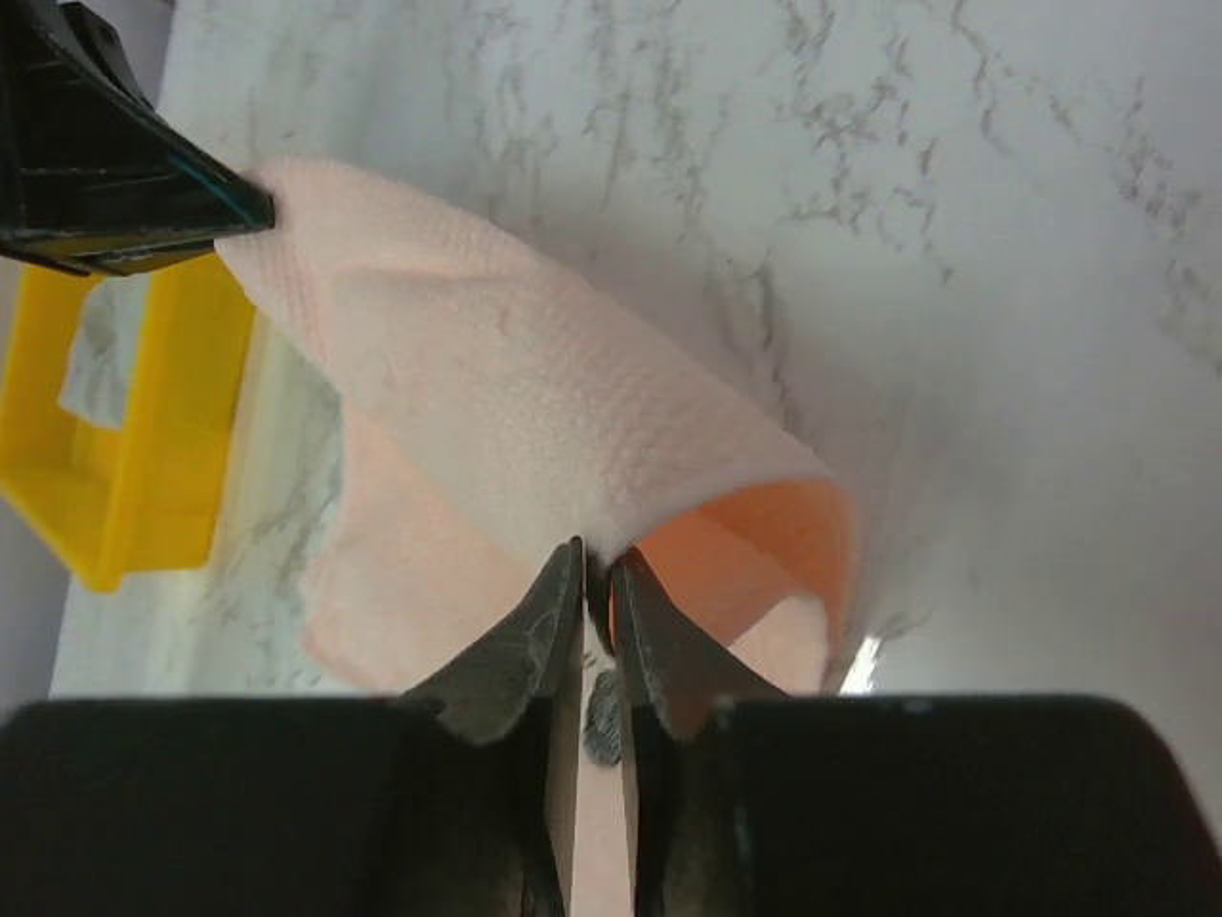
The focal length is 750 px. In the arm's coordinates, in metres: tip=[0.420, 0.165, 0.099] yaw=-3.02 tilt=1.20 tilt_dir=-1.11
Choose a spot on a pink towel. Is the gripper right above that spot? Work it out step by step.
Pink towel: pixel (524, 419)
Where the gripper would land: (790, 580)
Gap right in the picture: about -0.026 m
Gap up in the picture: about 0.035 m
Picture right, in the arm's axes = (cos(yaw), sin(yaw)) = (cos(-3.02), sin(-3.02)) = (-0.993, -0.121)
Picture up, in the arm's axes = (-sin(yaw), cos(yaw)) = (0.121, -0.993)
Move = gap right * picture right + gap up * picture up = -0.026 * (-0.993, -0.121) + 0.035 * (0.121, -0.993) = (0.030, -0.032) m
New position = tip + move = (0.420, 0.165) + (0.030, -0.032) = (0.450, 0.133) m
Distance to move = sqrt(0.030^2 + (-0.032)^2) = 0.044 m
Lined up (within 0.02 m)? 0.044 >= 0.02, so no
